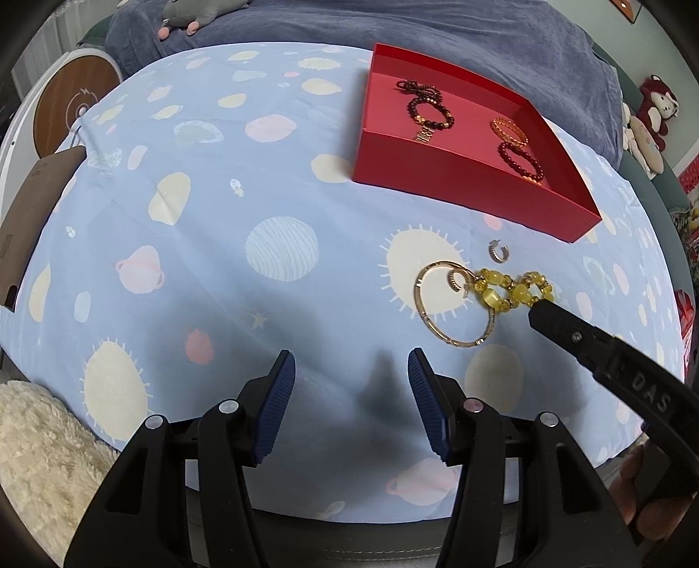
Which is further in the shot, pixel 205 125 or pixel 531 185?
pixel 205 125

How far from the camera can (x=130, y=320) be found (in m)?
0.12

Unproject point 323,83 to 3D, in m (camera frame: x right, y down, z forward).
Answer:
(-0.032, -0.240, 0.256)

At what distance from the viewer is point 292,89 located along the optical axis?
0.24m

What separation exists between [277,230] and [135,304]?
0.11 metres

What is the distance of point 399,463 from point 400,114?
306 millimetres

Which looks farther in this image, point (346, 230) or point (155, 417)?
point (346, 230)

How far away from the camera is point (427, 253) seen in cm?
17.6

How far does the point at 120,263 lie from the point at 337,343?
6.33 inches

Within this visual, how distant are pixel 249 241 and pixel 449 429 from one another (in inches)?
5.82

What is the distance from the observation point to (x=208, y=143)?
0.627 ft

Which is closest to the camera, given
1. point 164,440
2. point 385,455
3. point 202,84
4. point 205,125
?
point 164,440

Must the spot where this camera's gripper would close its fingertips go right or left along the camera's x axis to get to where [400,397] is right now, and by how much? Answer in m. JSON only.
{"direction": "right", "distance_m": 0.028}

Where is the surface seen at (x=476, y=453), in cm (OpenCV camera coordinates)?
(3.4, 4.5, 5.6)

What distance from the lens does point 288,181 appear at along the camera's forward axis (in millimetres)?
183

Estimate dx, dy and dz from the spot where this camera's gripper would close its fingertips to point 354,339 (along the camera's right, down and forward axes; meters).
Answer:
(0.003, -0.004, 0.015)

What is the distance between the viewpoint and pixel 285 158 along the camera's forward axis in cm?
19.3

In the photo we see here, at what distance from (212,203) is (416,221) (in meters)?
0.15

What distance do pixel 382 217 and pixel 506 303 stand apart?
10.7cm

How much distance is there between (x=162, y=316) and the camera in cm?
13.1

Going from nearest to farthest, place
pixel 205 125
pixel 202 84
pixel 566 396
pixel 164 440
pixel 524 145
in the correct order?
pixel 164 440
pixel 566 396
pixel 205 125
pixel 202 84
pixel 524 145

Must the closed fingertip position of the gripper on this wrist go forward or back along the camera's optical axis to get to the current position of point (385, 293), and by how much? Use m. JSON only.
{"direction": "forward", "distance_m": 0.029}

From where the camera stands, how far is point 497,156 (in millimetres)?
245

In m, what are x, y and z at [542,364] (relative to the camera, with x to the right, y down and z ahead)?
(0.143, 0.060, 0.155)

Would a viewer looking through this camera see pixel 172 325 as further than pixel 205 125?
No

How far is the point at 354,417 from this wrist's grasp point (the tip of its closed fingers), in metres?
0.04

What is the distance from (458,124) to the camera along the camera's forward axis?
0.848 ft
